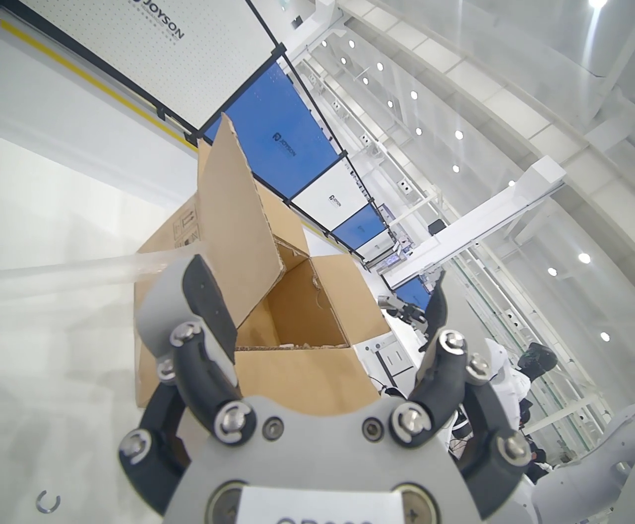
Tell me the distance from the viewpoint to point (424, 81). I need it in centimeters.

That's 549.2 cm.

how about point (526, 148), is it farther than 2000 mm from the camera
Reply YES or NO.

YES

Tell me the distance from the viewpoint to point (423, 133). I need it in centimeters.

Looks like 635.1 cm.

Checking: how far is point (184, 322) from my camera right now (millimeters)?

About 81 mm from the camera.

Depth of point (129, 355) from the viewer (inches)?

About 11.4 in from the camera.

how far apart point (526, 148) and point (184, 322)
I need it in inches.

Straight line: 243.8 in.

